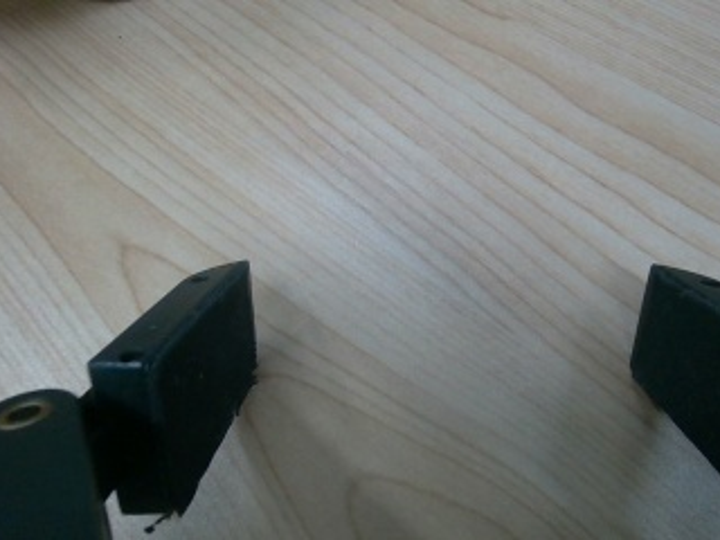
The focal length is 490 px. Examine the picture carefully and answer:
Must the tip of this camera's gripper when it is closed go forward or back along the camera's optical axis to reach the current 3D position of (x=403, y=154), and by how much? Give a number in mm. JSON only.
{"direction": "forward", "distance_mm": 20}

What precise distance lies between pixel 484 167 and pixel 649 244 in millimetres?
45

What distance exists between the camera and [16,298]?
121 millimetres

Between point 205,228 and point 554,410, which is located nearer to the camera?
point 554,410

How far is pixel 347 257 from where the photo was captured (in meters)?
0.118

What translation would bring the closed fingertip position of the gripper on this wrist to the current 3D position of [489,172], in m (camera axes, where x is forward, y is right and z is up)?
(0.015, 0.017, 0.032)

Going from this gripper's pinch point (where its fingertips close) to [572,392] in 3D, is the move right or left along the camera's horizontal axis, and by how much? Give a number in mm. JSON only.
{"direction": "right", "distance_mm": 27}

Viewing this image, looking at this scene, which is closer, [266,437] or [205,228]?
[266,437]

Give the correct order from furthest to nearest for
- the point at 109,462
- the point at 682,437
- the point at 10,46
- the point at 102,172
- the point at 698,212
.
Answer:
the point at 10,46 > the point at 102,172 > the point at 698,212 > the point at 682,437 > the point at 109,462

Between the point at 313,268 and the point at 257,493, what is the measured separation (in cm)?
5.0

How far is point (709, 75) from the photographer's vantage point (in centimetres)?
13.6

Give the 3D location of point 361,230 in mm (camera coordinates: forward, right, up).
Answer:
(121, 1, 10)

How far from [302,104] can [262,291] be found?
59 millimetres

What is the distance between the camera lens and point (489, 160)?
12.8 cm

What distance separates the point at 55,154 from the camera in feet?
0.463

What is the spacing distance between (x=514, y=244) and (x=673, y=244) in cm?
3.9

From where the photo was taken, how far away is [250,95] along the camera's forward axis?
0.145m

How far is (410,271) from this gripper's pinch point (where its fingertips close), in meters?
0.009

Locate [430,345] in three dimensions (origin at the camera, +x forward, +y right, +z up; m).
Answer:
(0.106, 0.016, -0.016)

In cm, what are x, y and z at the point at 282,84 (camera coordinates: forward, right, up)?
(14.7, -2.3, 5.5)

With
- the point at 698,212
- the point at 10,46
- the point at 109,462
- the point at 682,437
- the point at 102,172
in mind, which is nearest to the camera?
the point at 109,462

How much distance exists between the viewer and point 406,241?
11.9cm

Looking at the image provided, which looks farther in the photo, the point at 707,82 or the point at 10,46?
the point at 10,46

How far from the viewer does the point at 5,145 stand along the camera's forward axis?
0.473 feet

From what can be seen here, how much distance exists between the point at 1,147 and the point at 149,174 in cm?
4.6

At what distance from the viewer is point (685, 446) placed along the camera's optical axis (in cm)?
9.2
